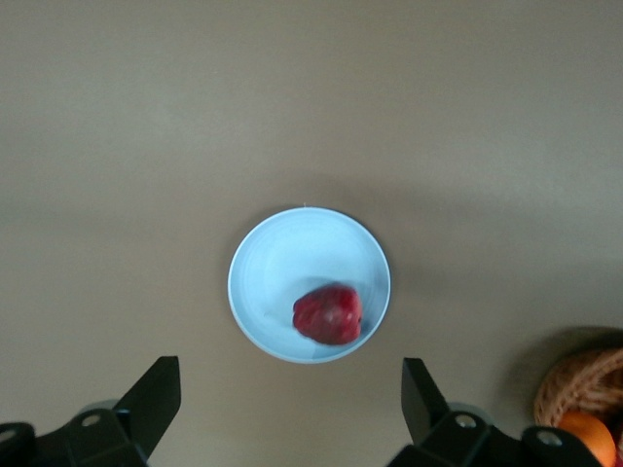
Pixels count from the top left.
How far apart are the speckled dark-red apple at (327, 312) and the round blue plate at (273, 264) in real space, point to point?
9.6 centimeters

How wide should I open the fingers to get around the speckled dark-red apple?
8.4 centimeters

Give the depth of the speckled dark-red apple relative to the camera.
43.4 centimeters

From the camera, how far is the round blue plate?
47.6 centimeters

